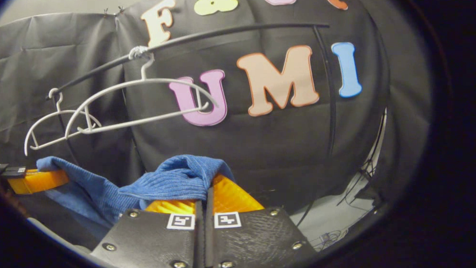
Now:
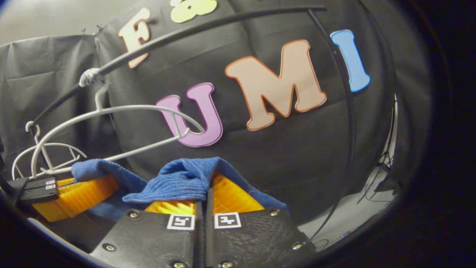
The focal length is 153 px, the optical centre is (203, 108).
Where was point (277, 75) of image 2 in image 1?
[280, 72]
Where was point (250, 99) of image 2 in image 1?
[254, 89]
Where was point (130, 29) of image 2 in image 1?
[153, 14]
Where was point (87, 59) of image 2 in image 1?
[107, 36]
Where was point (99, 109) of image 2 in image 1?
[144, 78]
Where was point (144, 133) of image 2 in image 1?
[154, 108]
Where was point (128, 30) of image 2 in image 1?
[151, 15]
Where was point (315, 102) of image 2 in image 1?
[309, 100]
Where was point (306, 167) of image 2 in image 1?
[294, 155]
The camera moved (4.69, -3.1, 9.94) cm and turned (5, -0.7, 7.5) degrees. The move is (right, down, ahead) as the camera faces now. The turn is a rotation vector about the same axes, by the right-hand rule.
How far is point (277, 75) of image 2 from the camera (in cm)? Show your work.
Match in image 1: (280, 72)
Lens distortion: too large to triangulate
Depth ≈ 50.3 cm
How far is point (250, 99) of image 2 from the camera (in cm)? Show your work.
Match in image 1: (254, 89)
Lens distortion: small
With the camera's turn undone = (254, 89) rotated by (-5, 0.7, -7.5) degrees = (254, 96)
Disparity in x = 254 - 250 = 4 px, too small to triangulate
Depth ≈ 55.9 cm
